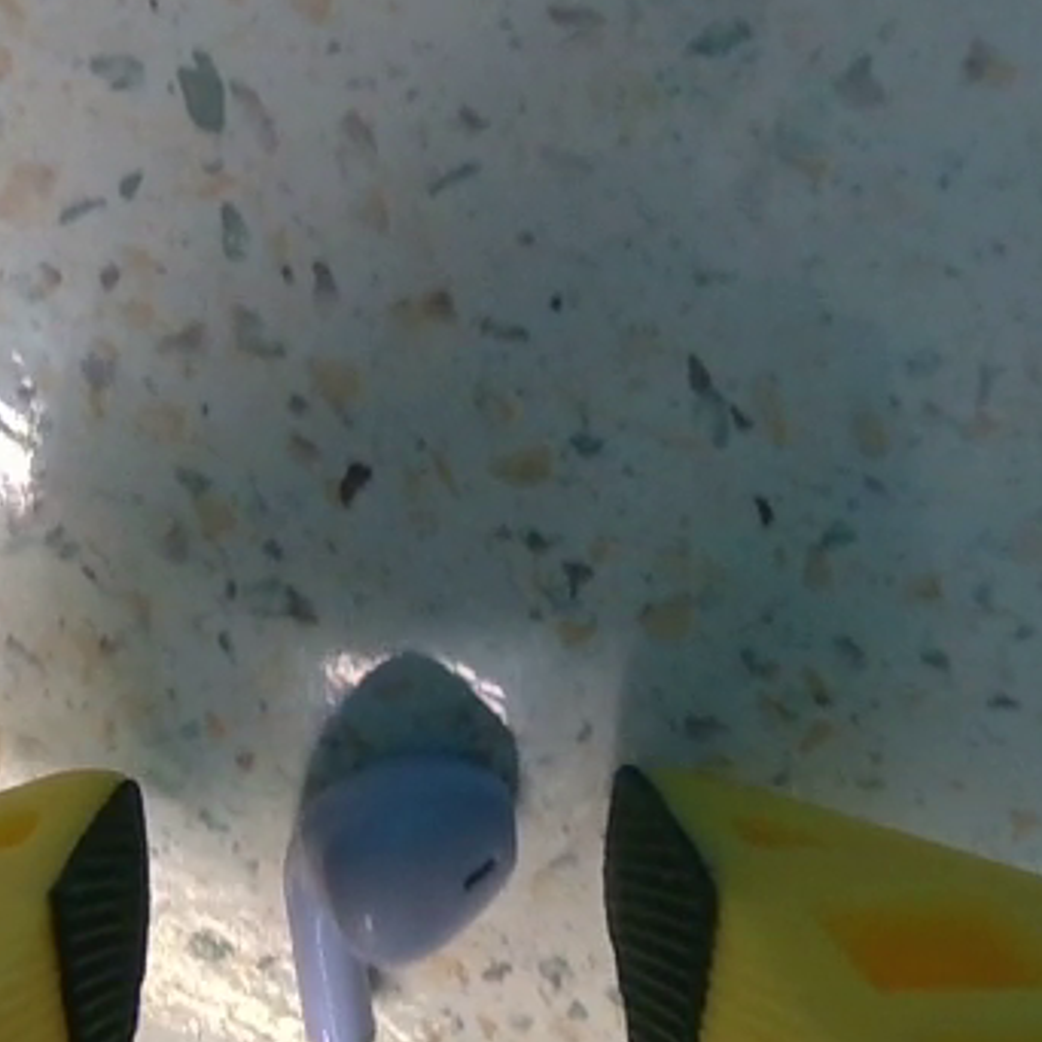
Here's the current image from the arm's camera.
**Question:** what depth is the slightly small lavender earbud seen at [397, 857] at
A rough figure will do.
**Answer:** 90 millimeters

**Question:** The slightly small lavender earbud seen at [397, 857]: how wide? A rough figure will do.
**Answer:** 14 millimeters

